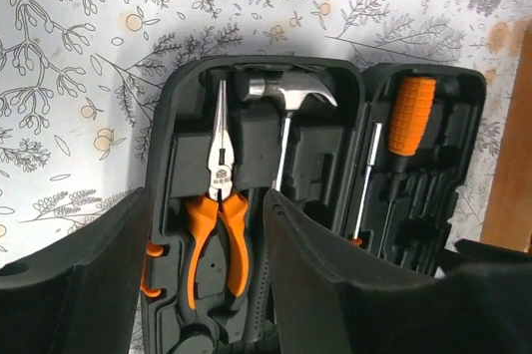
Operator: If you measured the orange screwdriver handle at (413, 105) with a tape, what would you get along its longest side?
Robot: I make the orange screwdriver handle at (413, 105) about 6.1 cm.
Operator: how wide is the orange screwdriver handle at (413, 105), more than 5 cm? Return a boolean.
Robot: false
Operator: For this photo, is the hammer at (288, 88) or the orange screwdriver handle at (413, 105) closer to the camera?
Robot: Closer: the hammer
